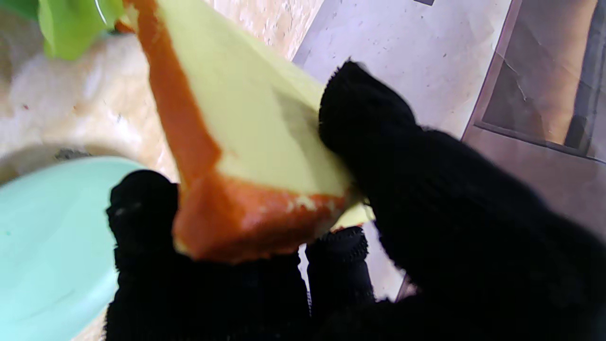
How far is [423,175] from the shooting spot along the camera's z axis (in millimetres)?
56

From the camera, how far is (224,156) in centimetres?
5.9

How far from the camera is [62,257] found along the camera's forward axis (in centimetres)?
19.1

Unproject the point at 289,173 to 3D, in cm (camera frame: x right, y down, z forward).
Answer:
(-0.1, 0.1, 6.7)

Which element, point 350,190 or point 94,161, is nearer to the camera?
point 350,190

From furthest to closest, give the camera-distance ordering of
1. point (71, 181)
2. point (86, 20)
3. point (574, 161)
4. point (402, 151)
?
point (574, 161), point (71, 181), point (86, 20), point (402, 151)

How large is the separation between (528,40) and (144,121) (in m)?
0.610

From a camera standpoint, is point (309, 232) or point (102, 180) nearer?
point (309, 232)

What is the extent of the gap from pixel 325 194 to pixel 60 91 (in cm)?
17.8

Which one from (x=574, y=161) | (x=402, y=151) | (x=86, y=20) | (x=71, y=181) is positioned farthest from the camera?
(x=574, y=161)

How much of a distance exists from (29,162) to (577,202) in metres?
0.652

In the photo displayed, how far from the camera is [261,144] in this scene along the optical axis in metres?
0.068

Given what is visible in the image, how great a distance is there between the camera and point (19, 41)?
12.5 centimetres

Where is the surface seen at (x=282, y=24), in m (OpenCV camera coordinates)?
(-0.012, -0.208, 0.372)

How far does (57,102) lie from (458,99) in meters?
0.527

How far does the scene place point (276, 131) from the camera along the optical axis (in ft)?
0.245

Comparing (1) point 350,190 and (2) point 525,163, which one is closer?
(1) point 350,190

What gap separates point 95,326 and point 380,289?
39.0cm

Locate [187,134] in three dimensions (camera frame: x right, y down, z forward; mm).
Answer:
(-26, -8, 63)

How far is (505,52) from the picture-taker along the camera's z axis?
44.5 cm

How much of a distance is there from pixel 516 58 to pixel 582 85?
10.6 centimetres

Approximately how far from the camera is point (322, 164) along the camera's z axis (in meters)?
0.077

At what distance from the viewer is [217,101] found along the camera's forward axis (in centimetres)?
7.0
